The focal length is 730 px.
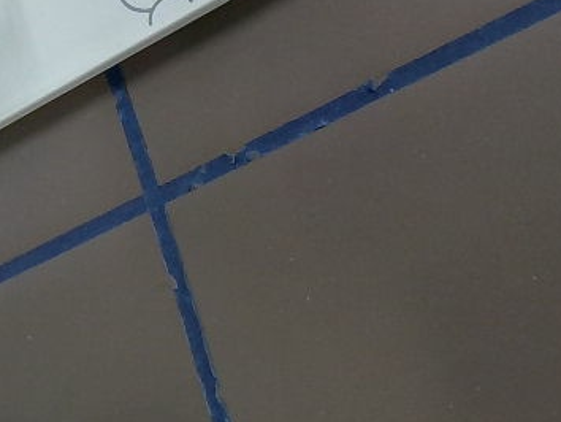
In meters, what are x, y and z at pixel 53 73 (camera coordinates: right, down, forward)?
(-0.128, -0.078, 0.418)

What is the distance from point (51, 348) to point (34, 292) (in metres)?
0.032

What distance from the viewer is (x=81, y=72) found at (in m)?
0.401

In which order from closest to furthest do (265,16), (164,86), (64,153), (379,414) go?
(379,414)
(265,16)
(164,86)
(64,153)

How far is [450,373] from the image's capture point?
320 mm

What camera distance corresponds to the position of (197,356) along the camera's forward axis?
373mm

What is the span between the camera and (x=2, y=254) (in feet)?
1.408

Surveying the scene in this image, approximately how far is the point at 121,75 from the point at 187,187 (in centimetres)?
7.6

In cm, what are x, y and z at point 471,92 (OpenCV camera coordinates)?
(8.6, -5.3, 32.1)

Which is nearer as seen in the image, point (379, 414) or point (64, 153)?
point (379, 414)

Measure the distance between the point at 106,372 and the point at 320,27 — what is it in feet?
0.683

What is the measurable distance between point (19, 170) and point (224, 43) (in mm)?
144

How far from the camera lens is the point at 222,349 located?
36.7 cm

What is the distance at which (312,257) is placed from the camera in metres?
0.350

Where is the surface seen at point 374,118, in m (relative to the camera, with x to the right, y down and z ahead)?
(0.044, -0.043, 0.340)

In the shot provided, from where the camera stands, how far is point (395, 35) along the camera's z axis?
13.27 inches

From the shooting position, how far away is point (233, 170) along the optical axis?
1.212ft

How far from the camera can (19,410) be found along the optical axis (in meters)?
0.418

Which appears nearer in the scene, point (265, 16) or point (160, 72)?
point (265, 16)

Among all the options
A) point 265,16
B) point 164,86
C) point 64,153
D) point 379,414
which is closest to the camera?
point 379,414

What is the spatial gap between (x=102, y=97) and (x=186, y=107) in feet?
0.179

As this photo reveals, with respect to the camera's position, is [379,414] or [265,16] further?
[265,16]

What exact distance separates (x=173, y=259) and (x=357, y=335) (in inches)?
4.10
